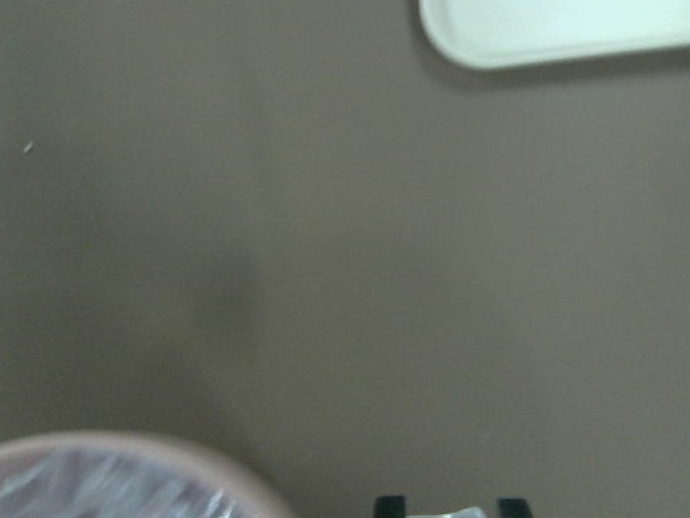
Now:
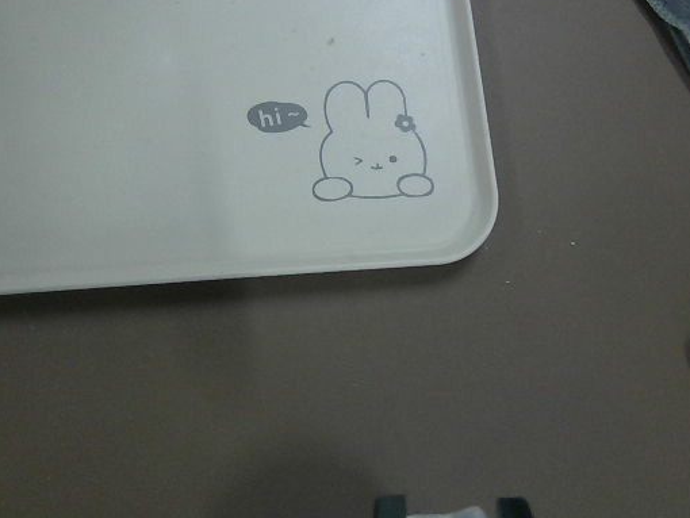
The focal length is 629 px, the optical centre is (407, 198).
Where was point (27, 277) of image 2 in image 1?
[616, 37]
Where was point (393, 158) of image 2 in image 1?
out of view
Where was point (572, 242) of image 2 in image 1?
out of view
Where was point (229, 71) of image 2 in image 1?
out of view
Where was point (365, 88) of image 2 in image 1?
out of view
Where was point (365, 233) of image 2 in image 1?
out of view
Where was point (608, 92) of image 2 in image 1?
out of view
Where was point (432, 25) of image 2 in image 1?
out of view
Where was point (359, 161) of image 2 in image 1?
out of view
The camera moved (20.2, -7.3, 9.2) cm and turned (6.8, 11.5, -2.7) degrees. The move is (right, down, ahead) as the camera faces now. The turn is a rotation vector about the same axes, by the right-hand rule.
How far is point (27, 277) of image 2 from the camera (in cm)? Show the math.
Match in image 1: (616, 37)
Lens distortion: small
With the camera's turn undone = (616, 37) rotated by (-6.8, -11.5, 2.7) degrees = (485, 126)
Disparity in x = 485 − 27 = 458 px
Pixels from centre = 485 − 407 = 78 px
Depth = (focal length × move right − pixels from centre × move ahead) ÷ disparity = (629 × 20.2 − 78 × 9.2) ÷ 458 = (12705.8 − 717.6) ÷ 458 = 11988.2 ÷ 458 = 26.2 cm
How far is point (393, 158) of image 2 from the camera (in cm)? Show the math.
Match in image 1: out of view, so can't triangulate
Depth ≈ 31.3 cm
